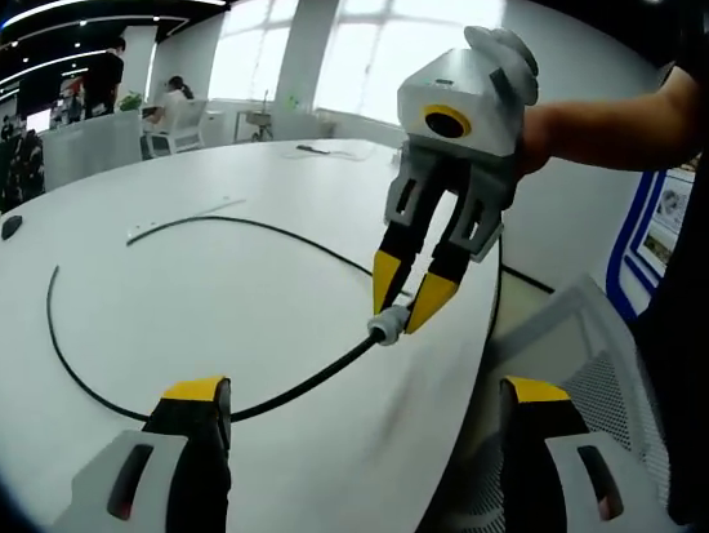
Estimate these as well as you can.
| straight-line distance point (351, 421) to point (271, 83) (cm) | 379.6 |
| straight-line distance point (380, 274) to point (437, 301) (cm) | 4.5 |
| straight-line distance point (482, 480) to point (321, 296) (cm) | 30.7 |
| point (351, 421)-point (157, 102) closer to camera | point (351, 421) |
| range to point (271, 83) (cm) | 285.3 |
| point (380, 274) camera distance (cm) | 19.3 |
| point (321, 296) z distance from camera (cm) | 37.6 |
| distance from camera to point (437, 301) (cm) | 17.2 |
